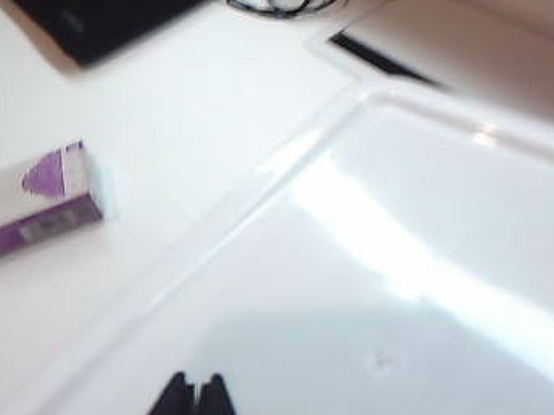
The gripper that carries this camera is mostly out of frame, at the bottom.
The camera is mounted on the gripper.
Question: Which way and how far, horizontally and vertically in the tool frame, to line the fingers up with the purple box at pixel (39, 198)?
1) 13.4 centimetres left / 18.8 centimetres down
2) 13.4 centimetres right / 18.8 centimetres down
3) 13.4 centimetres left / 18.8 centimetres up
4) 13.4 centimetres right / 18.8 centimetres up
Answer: 1) 13.4 centimetres left / 18.8 centimetres down

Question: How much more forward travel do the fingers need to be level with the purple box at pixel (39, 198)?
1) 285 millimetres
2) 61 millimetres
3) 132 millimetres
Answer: 1) 285 millimetres

